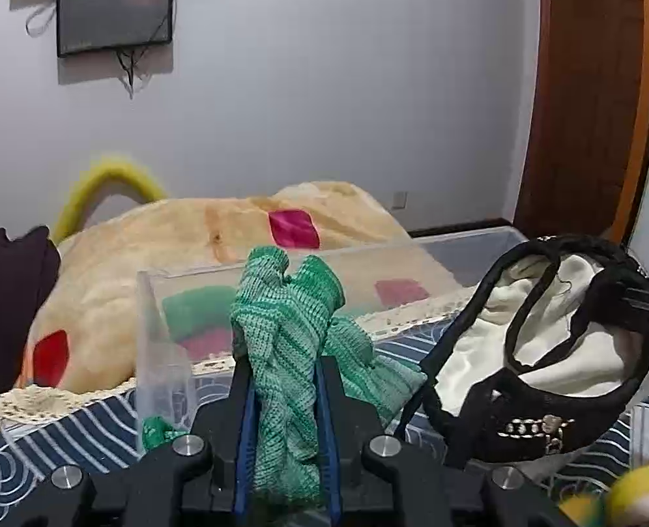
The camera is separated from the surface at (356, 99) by 1555mm.
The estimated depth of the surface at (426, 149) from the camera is 1825mm.
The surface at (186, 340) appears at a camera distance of 224mm.
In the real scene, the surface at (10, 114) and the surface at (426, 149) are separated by 1760mm, point to point.
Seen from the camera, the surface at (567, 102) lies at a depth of 1699mm.
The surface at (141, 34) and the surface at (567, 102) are 1973mm apart.
